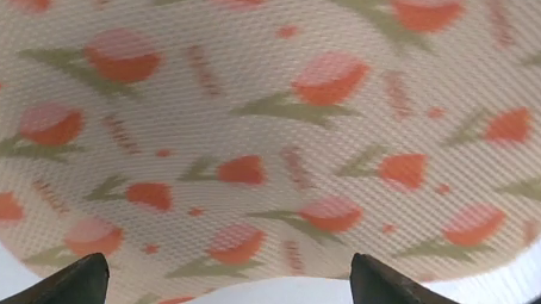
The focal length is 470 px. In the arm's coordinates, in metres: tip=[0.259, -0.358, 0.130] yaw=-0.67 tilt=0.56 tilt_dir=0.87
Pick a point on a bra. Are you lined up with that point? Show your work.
Bra: at (385, 88)
Going straight down, the gripper lands at: (227, 202)
Gap right in the image ≈ 0.064 m
Gap up in the image ≈ 0.050 m
Image right, in the arm's axes = (cos(yaw), sin(yaw)) = (cos(-0.67), sin(-0.67)) = (0.784, -0.621)
Image up, in the arm's axes = (-sin(yaw), cos(yaw)) = (0.621, 0.784)
Move = gap right · image right + gap up · image up = 0.064 · (0.784, -0.621) + 0.050 · (0.621, 0.784) = (0.081, -0.001) m
Goal = tip + move = (0.259, -0.358) + (0.081, -0.001) = (0.340, -0.359) m
Length of the move = √(0.081² + (-0.001)²) = 0.081 m
Lined up (within 0.02 m)? 0.081 ≥ 0.02, so no
